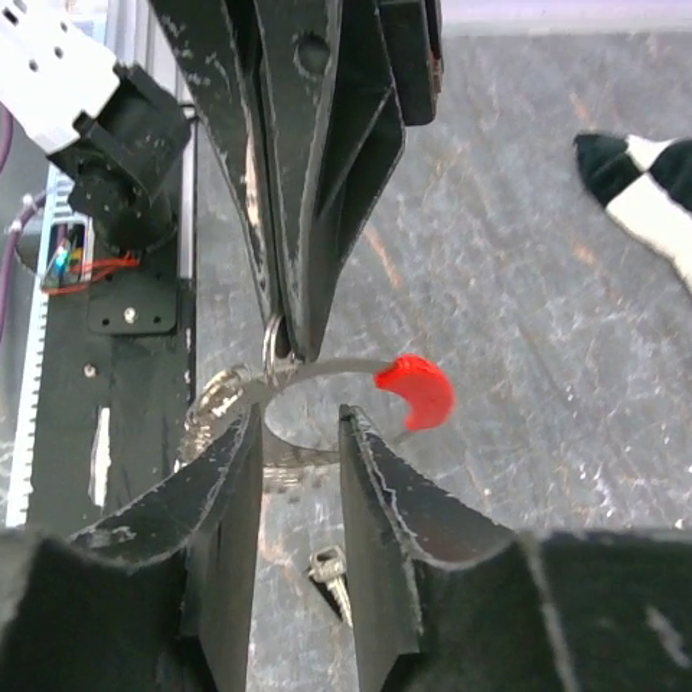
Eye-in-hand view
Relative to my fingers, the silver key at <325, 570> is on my right.
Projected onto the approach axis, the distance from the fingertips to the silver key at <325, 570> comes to 2.8 inches.
